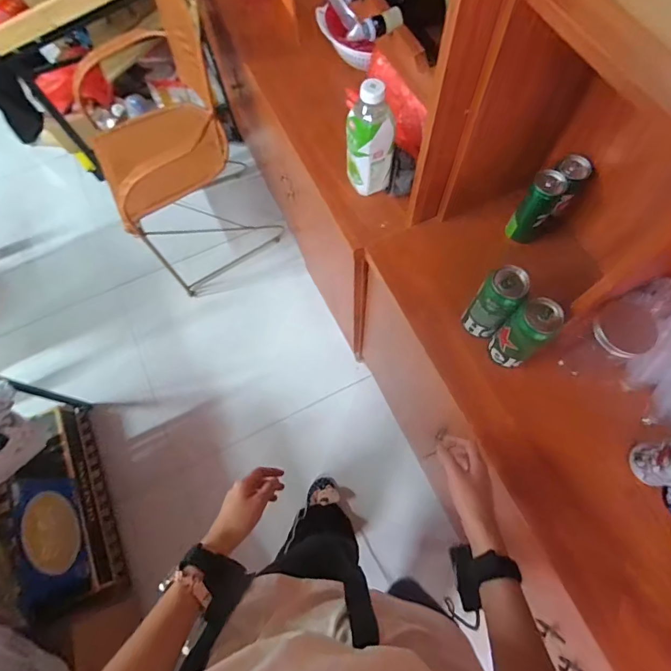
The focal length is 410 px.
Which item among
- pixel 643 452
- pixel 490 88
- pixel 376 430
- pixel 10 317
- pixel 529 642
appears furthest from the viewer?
pixel 10 317

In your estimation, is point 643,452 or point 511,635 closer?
point 511,635

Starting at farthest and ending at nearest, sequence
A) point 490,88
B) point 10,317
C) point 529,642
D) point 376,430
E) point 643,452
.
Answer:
point 10,317 > point 376,430 > point 643,452 > point 490,88 > point 529,642

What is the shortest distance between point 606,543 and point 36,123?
92.57 inches

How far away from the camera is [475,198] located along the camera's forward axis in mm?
817

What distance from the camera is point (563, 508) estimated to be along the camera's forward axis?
0.63 meters

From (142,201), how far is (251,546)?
1.08 metres

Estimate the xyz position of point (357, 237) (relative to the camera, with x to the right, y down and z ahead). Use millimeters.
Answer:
(45, -192, 790)

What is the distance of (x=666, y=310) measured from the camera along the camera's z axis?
0.57 meters

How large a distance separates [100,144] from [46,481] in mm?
1062

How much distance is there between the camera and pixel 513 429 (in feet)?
2.23

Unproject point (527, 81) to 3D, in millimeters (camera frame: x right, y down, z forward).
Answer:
(277, -366, 563)

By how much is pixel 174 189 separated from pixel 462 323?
1025 millimetres

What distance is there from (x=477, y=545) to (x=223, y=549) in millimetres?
308

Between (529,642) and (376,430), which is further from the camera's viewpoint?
(376,430)

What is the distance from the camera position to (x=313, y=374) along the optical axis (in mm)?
1539

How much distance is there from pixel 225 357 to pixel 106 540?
0.68 m

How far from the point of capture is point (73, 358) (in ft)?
5.12

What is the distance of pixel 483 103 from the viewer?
55.4 cm

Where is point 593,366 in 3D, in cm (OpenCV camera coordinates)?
(44.1, 5.3, 67.5)

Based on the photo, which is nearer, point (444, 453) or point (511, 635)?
point (511, 635)

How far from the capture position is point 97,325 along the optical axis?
1.61m

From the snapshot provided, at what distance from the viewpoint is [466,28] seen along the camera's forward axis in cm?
45.5
